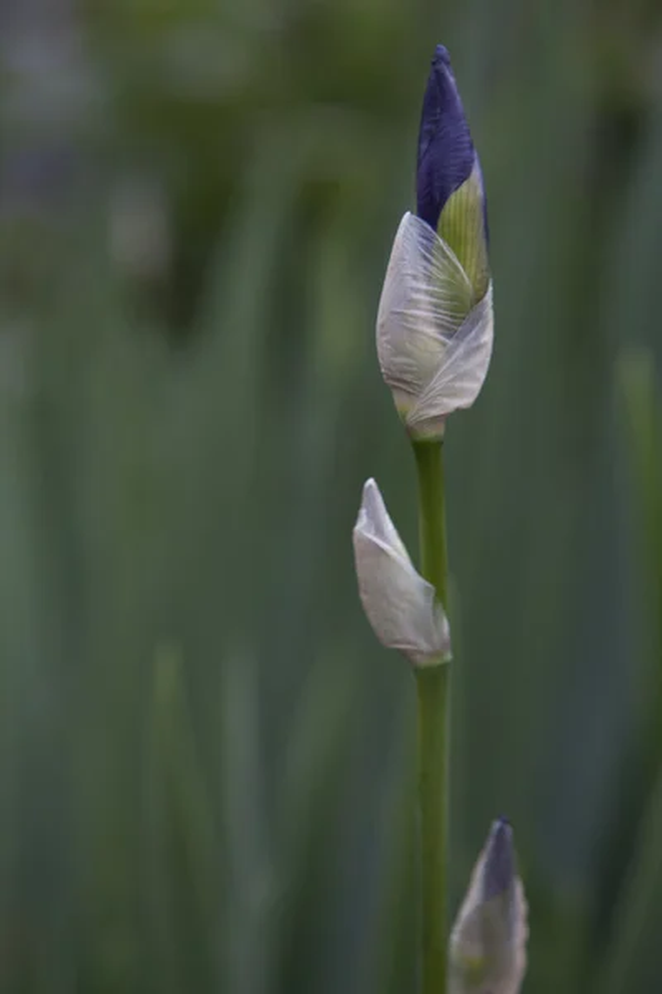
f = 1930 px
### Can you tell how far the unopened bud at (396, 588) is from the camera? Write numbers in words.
forty-seven centimetres

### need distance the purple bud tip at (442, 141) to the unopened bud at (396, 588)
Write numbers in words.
eleven centimetres

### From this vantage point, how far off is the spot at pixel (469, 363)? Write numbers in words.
forty-seven centimetres

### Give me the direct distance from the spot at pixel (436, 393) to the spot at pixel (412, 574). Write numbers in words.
four centimetres

